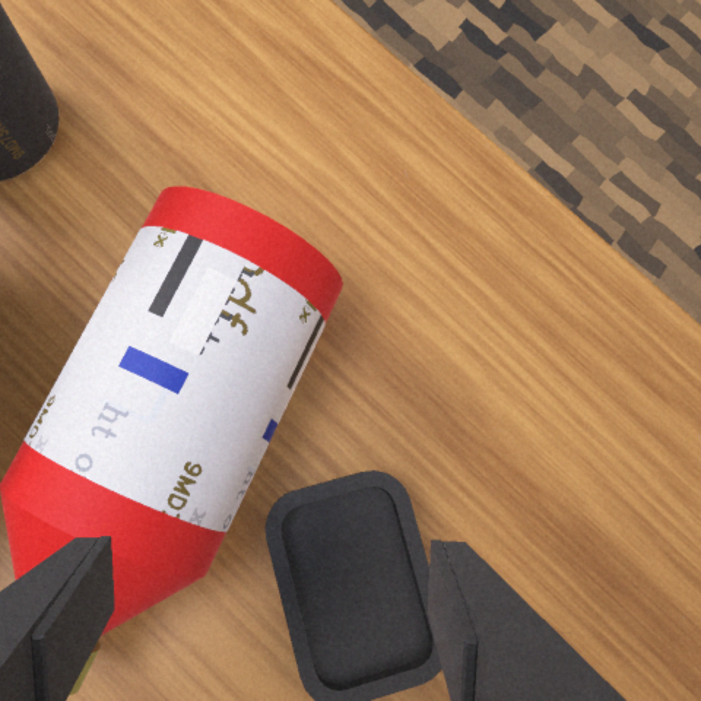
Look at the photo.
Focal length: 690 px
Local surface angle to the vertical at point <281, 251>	64 deg
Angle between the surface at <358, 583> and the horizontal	0 deg
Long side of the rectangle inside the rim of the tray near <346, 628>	63 millimetres
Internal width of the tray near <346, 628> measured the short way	42 millimetres
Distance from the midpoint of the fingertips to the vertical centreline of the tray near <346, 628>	33 millimetres
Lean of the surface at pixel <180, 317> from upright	87 deg
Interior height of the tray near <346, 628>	8 millimetres
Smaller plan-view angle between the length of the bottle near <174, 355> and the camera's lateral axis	66 deg
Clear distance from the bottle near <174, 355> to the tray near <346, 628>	15 millimetres
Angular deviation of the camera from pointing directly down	12 deg
